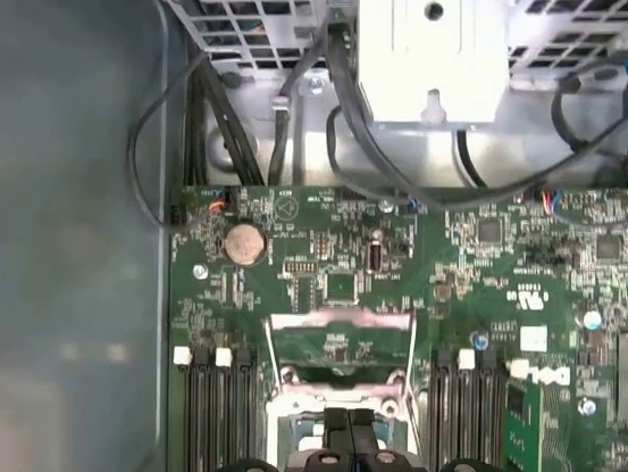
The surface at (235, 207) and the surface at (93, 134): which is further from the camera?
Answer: surface at (235, 207)
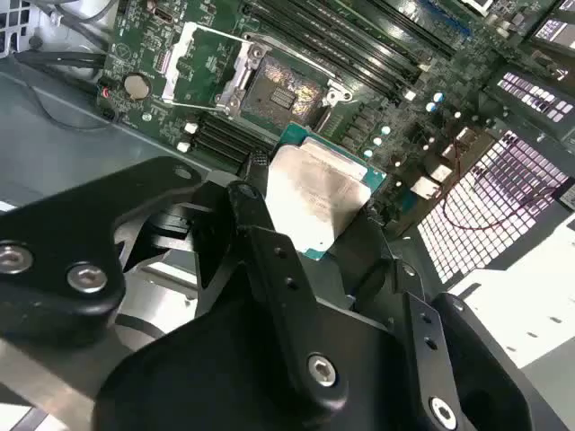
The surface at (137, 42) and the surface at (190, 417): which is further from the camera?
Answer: surface at (137, 42)
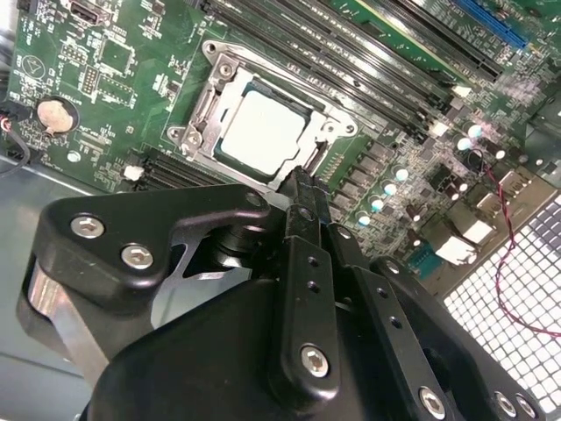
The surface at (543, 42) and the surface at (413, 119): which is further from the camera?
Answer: surface at (413, 119)
